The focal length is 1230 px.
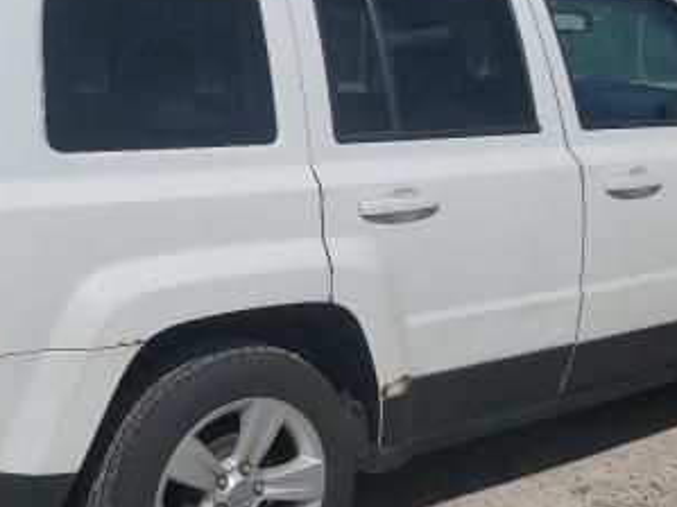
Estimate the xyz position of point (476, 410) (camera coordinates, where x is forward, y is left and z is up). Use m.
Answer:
(4.01, -0.45, -0.51)

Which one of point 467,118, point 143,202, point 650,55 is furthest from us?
point 650,55

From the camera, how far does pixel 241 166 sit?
3356 mm

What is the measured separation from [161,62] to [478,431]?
1624 millimetres

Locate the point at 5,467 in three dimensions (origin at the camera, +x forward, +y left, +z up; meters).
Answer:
(3.04, 0.83, -0.53)

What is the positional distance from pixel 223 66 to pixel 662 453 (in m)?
2.54

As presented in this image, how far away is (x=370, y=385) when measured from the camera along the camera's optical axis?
146 inches

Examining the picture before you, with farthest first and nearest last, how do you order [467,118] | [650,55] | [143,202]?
[650,55], [467,118], [143,202]

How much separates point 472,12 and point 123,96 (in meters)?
1.31

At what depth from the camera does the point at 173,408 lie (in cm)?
321

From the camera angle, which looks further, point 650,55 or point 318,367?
point 650,55

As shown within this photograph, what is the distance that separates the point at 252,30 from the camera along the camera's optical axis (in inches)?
136

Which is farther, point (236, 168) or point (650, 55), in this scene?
point (650, 55)

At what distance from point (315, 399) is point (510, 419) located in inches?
35.6

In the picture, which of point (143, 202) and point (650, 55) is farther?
point (650, 55)

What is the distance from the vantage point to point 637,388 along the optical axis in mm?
4540

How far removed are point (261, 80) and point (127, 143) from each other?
1.51ft

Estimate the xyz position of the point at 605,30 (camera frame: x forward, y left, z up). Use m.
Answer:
(4.44, -0.95, 0.80)

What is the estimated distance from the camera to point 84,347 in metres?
3.06

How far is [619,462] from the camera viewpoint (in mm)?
4789

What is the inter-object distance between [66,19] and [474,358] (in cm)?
166

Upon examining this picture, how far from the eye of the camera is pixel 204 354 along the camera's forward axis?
10.9 ft

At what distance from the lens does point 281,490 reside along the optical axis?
11.5 ft
